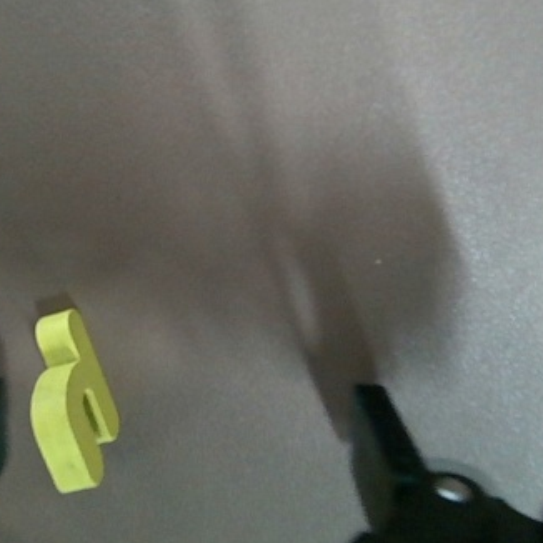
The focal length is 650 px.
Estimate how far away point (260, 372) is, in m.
0.147
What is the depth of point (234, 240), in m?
0.138
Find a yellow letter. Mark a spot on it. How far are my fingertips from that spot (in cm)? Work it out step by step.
Where the fingertips would meet: at (179, 421), depth ≈ 16.4 cm
Yellow letter: at (72, 407), depth ≈ 13.5 cm
Forward = object depth − fingertip depth = 13.5 − 16.4 = -2.9 cm
Right of the fingertips ≈ -2.1 cm
Down from the fingertips ≈ -1.4 cm
Total distance = √(forward² + right² + down²) = √((-2.9)² + (-2.1)² + (-1.4)²) = 3.8 cm
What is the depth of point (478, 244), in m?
0.134
